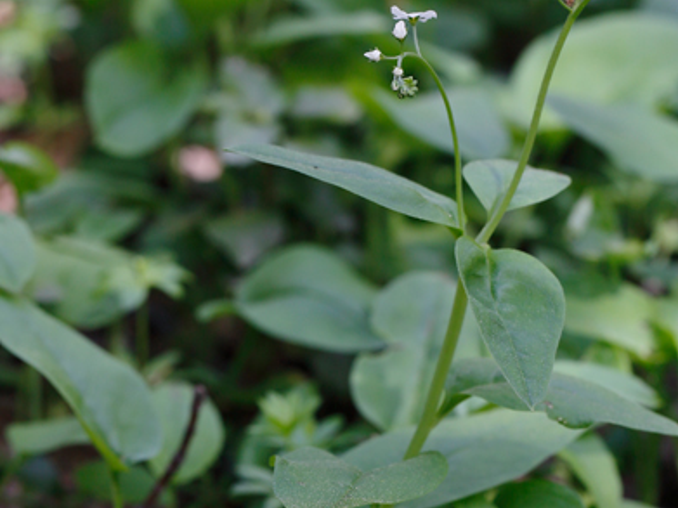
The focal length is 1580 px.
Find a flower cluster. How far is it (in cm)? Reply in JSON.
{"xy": [399, 35], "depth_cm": 40.4}
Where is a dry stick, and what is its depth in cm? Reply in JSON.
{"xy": [177, 453], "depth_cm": 53.5}
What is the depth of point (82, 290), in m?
0.613
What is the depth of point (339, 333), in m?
0.603
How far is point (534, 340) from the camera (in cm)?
39.9
